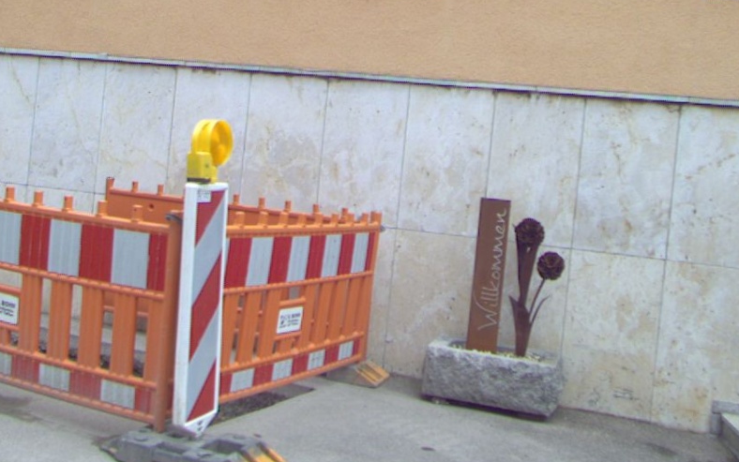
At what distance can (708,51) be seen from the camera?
5.92m

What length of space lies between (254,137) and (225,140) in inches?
9.1

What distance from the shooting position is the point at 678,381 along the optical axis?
6.05m

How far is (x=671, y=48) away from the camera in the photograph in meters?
5.99

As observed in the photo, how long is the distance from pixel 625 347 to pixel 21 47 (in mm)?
5075

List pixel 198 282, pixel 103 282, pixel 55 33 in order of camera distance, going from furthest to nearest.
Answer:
1. pixel 55 33
2. pixel 103 282
3. pixel 198 282

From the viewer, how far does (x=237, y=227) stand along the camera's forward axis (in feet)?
21.3

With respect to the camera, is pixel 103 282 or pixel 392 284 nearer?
pixel 103 282

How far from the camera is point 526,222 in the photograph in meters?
6.24

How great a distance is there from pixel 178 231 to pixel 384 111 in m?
1.72

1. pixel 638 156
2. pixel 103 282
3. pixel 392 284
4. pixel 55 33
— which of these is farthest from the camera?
pixel 55 33

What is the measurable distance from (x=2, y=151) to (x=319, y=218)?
2837mm

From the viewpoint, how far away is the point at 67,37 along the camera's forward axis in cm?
719

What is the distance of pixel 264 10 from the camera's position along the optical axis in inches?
264

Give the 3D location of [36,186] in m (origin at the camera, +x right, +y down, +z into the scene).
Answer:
(-2.63, -0.34, 7.32)

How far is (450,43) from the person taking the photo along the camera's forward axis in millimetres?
6361

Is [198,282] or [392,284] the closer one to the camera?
[198,282]

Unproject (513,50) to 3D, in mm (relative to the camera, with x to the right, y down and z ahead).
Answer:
(979, -1185, 6255)

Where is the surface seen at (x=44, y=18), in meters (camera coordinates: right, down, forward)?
(-2.56, -1.61, 7.22)

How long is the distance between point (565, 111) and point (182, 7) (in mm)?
2938

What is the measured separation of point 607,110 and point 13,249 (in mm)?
3778

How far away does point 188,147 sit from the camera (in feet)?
22.8
